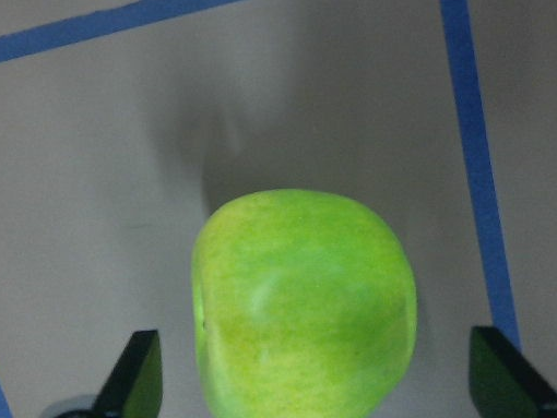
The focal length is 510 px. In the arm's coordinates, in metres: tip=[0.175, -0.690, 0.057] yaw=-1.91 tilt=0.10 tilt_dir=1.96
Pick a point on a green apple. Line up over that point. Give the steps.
Green apple: at (305, 286)
Spot straight below the gripper: (312, 339)
Error right in the picture ≈ -0.003 m
Error up in the picture ≈ 0.019 m
Picture right, in the arm's axes = (cos(yaw), sin(yaw)) = (cos(-1.91), sin(-1.91)) = (-0.333, -0.943)
Picture up, in the arm's axes = (-sin(yaw), cos(yaw)) = (0.943, -0.333)
Move = error right × picture right + error up × picture up = -0.003 × (-0.333, -0.943) + 0.019 × (0.943, -0.333) = (0.019, -0.003) m
Goal = tip + move = (0.175, -0.690) + (0.019, -0.003) = (0.194, -0.693) m
Length of the move = √(0.019² + (-0.003)²) = 0.019 m
Lined up before moving (within 0.02 m)? 0.019 < 0.02, so yes
